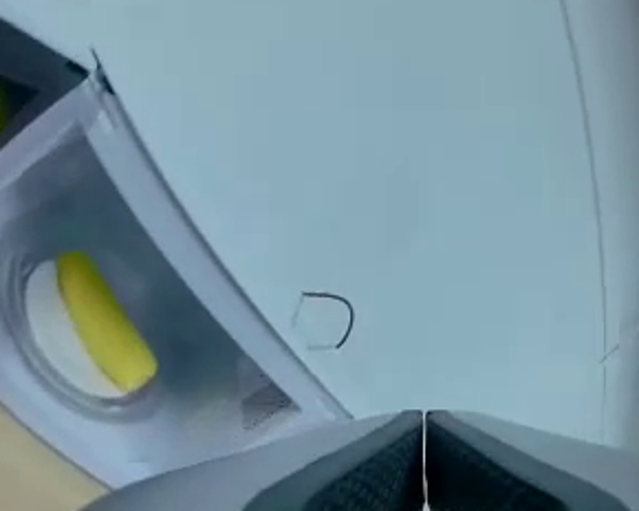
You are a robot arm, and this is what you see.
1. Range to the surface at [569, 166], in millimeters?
897
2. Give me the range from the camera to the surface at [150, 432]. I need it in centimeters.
30.5
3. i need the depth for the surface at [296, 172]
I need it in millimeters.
728
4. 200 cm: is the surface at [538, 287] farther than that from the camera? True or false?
false
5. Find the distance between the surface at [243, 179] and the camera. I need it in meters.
0.708
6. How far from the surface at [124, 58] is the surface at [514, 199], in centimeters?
104.4
